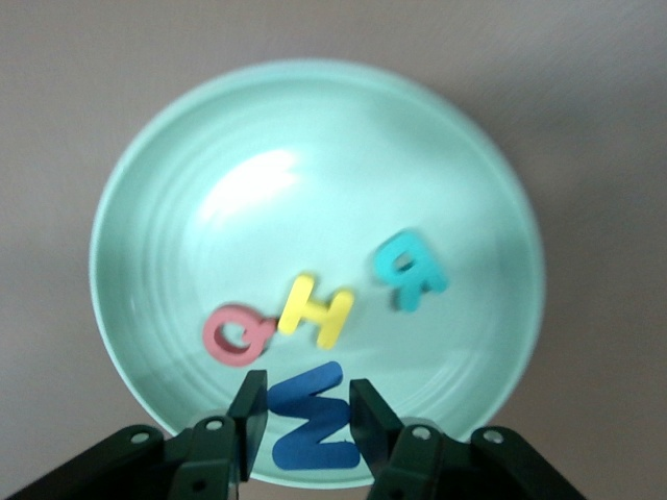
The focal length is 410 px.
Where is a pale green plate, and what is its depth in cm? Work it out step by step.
Position in the image: (278, 172)
Edge pixels: (92, 243), (541, 253)
Span in the image = √((541 − 92)² + (253 − 243)²) = 449 px
Actual span ≈ 19.2 cm
Distance = focal length × actual span / span in the image = 410 × 19.2 / 449 = 17.5 cm
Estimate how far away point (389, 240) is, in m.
0.189
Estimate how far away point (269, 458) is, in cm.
21.1
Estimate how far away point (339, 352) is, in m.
0.207
